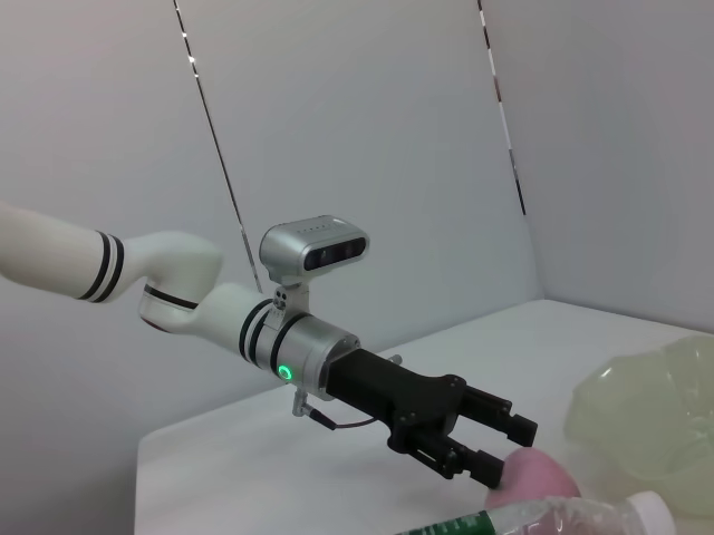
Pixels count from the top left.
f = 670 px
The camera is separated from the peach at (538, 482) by 40.6 cm.
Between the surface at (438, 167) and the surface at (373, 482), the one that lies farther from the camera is the surface at (438, 167).
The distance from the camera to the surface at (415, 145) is 92.3 cm.
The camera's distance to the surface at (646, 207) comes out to 73.4 cm.
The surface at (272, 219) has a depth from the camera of 88.6 cm.
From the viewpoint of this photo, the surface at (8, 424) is 81.4 cm away.
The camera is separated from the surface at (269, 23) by 85.3 cm.
